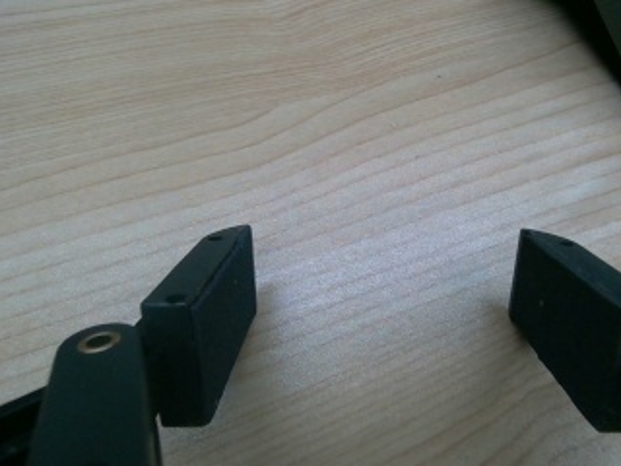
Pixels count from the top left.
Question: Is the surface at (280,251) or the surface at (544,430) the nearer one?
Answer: the surface at (544,430)

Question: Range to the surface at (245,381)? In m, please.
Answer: 0.101 m

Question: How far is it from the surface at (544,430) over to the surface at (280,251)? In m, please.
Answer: 0.078 m

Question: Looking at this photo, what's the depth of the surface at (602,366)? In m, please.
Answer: 0.063 m

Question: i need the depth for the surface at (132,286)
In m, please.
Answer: 0.115 m

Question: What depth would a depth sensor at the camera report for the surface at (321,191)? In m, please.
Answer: 0.126 m

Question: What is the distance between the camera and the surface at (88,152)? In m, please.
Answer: 0.138 m

